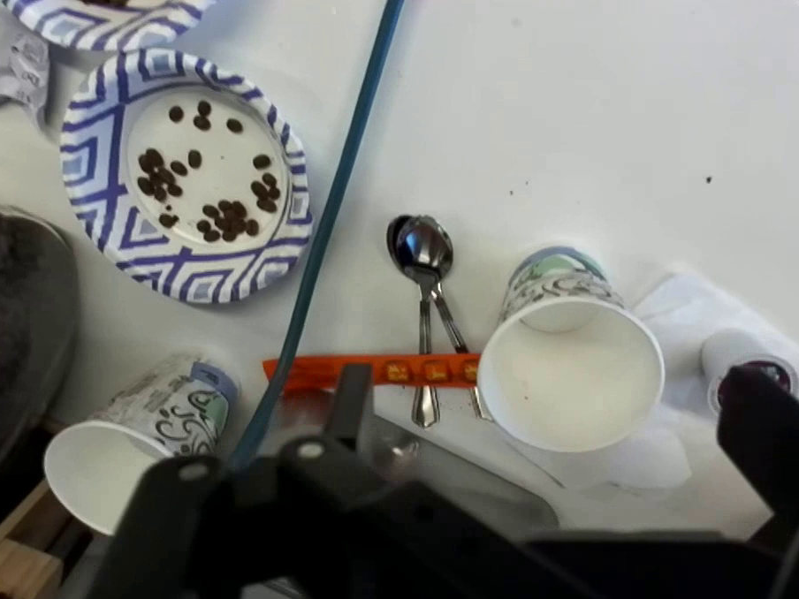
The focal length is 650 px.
### Test: the patterned bowl near [154, 82] width greater than 300 mm? (yes/no)
No.

### How far away does the patterned bowl near [154, 82] sit from the point where this was shot? Give it in millimetres.
~368 mm.

